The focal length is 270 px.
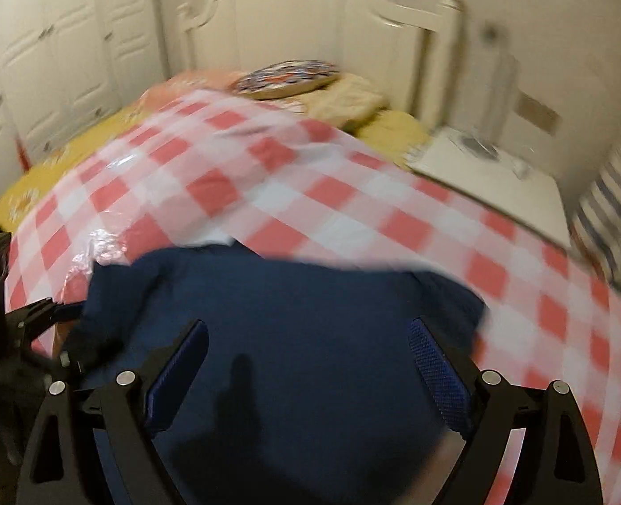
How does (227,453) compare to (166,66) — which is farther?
(166,66)

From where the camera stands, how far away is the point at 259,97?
0.78m

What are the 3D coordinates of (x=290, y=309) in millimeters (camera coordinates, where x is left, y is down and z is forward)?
(15, 42, 198)

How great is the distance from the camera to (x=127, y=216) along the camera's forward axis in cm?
27.8

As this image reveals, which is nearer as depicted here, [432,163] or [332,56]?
[432,163]

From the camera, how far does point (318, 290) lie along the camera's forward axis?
210mm

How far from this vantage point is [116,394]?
0.186ft

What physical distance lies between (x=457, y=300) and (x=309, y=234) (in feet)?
0.56

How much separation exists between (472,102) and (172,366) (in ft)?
3.63

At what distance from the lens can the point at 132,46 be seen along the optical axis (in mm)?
1224

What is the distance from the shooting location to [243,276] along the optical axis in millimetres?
214

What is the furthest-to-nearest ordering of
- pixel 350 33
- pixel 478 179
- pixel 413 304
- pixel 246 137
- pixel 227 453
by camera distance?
pixel 350 33 > pixel 478 179 > pixel 246 137 > pixel 413 304 > pixel 227 453

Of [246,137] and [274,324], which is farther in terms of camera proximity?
[246,137]

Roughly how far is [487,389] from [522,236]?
1.145ft

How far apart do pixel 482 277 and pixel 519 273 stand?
0.206 feet

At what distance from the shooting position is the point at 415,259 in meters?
0.28

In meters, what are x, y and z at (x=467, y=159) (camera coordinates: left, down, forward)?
(-0.484, -0.285, 0.710)

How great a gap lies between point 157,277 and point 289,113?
362 millimetres

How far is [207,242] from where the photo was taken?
0.989 feet

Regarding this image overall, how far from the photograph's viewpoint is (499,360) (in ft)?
0.66

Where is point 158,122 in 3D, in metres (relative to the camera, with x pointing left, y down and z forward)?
(0.277, -0.236, 0.404)

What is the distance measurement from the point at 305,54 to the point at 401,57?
1.461ft

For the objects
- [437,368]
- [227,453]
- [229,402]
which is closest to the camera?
[437,368]
